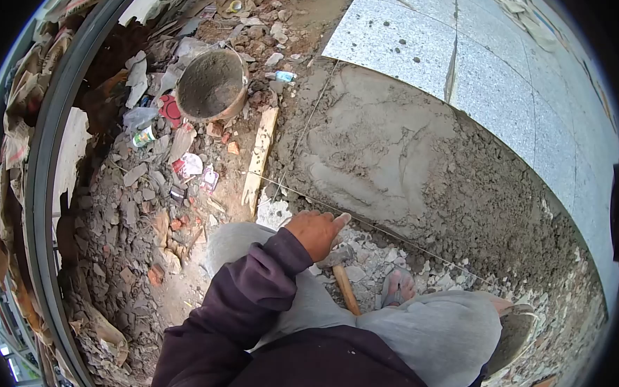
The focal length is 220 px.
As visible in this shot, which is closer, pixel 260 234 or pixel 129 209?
pixel 260 234

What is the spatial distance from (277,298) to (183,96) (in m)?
0.67

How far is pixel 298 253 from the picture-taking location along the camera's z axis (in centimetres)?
26.8

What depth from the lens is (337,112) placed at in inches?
21.57

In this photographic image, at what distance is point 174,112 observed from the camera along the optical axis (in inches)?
25.82

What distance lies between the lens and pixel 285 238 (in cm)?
27.2

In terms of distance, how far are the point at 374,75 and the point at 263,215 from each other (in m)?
0.55

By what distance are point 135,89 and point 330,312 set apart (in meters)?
1.05

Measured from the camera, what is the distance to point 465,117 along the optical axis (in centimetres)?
50.7

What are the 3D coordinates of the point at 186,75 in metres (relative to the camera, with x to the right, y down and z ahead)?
(-0.394, -0.402, 0.546)

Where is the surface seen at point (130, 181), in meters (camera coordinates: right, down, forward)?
(-0.705, -0.068, 0.637)

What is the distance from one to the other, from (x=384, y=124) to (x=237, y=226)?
43.9 centimetres

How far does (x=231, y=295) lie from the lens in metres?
0.26

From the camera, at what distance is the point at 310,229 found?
0.959ft

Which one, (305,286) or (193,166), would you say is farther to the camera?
(193,166)

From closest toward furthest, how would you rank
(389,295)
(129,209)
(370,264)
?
(389,295), (370,264), (129,209)

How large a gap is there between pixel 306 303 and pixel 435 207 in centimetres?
40.3

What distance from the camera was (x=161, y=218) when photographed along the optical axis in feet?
2.40

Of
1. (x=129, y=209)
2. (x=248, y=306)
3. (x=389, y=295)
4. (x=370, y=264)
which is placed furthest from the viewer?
(x=129, y=209)

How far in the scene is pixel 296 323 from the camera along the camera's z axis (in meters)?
0.32

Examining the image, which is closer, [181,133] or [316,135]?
[316,135]

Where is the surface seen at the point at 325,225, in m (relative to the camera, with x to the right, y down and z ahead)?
(0.023, 0.046, 0.306)

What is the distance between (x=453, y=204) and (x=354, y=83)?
0.43m
